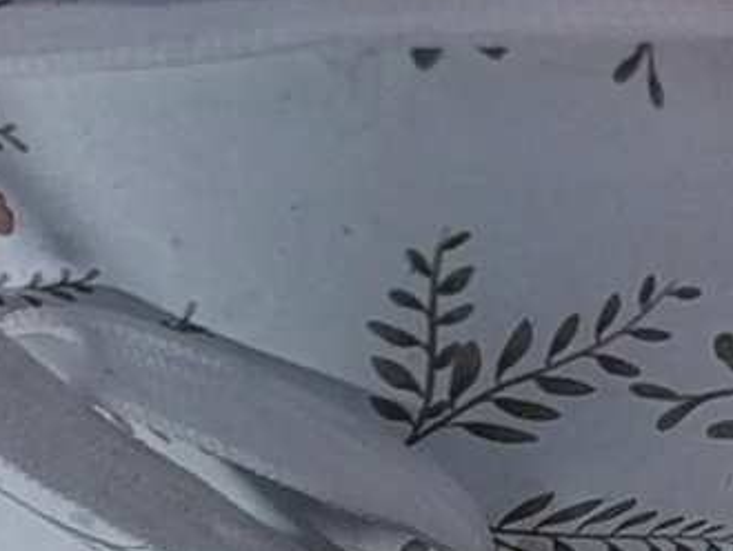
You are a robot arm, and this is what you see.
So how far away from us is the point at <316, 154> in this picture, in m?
around 0.068 meters

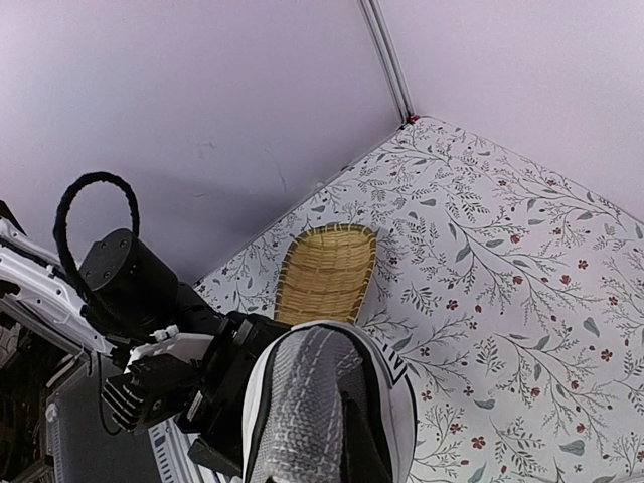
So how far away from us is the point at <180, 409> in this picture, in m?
around 0.194 meters

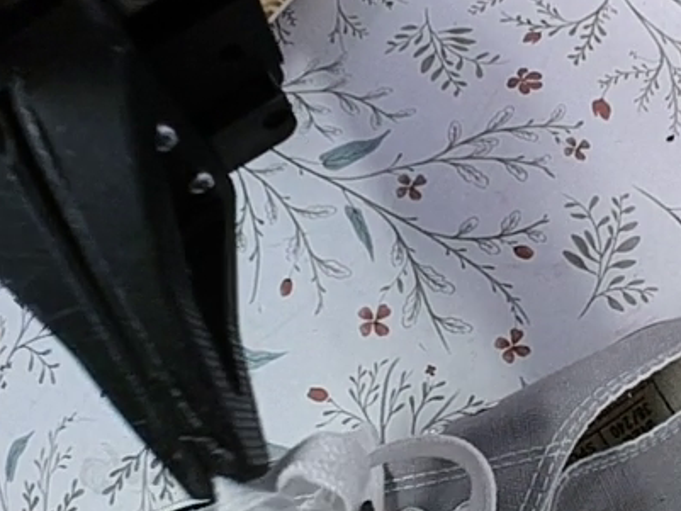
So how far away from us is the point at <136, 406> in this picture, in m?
around 0.086 meters

